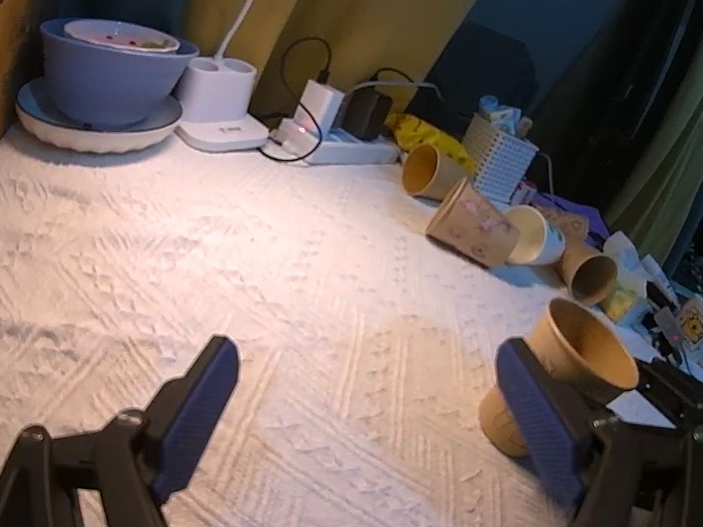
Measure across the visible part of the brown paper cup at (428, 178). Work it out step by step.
Actual span ≈ 6.4 cm
Edges: (416, 196), (446, 155)
Span in the image = √((446 − 416)² + (196 − 155)²) = 51 px
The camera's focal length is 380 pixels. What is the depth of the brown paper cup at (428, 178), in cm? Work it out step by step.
Depth = focal length × actual span / span in the image = 380 × 6.4 / 51 = 47.7 cm
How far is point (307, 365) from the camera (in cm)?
19.7
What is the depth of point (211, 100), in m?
0.359
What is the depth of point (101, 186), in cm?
22.9
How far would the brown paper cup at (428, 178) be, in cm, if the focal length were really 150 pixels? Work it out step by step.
Depth = focal length × actual span / span in the image = 150 × 6.4 / 51 = 18.8 cm
